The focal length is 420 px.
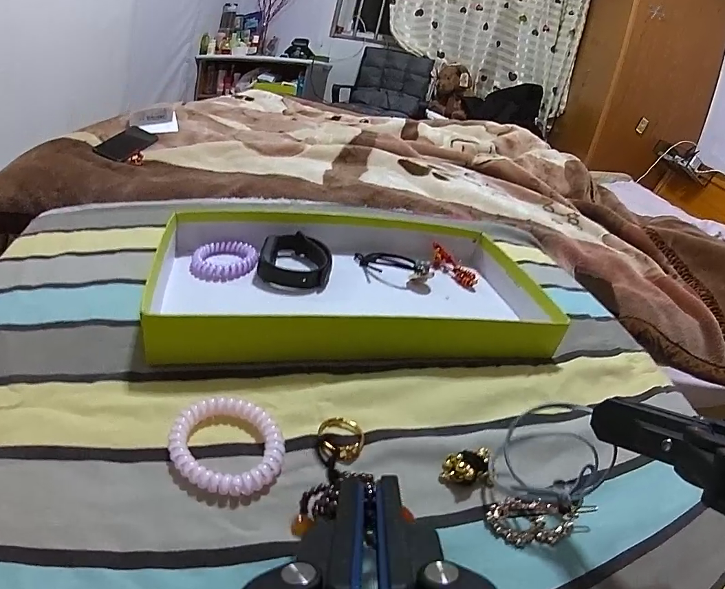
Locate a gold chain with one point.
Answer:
[532, 521]

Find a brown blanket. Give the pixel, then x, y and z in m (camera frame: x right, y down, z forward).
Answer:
(373, 162), at (0.024, -0.298, 0.917)

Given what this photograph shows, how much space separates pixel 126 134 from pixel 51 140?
174 mm

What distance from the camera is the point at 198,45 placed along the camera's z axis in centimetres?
212.2

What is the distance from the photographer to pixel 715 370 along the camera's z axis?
1.809 ft

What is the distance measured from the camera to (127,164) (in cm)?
68.7

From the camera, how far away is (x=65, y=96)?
4.194ft

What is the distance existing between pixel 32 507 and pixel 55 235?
290mm

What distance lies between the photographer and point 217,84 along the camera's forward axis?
2316 millimetres

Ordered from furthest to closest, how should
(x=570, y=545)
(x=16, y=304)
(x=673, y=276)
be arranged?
(x=673, y=276)
(x=16, y=304)
(x=570, y=545)

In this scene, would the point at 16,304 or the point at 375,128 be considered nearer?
the point at 16,304

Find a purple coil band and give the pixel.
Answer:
[223, 260]

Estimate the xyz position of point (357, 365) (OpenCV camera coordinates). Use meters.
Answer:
(-0.003, 0.041, 0.239)

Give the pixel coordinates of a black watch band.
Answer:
(296,260)

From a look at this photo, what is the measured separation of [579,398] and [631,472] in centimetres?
6.5

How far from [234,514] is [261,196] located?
1.730ft

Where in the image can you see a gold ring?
[340,438]

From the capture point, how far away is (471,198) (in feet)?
2.763

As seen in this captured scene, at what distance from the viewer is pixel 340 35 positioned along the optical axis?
7.988 feet

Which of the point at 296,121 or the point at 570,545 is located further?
the point at 296,121

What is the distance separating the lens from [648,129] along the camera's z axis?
160.3 cm

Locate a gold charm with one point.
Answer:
(461,467)

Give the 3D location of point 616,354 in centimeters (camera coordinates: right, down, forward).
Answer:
(22.0, 4.3, 31.7)
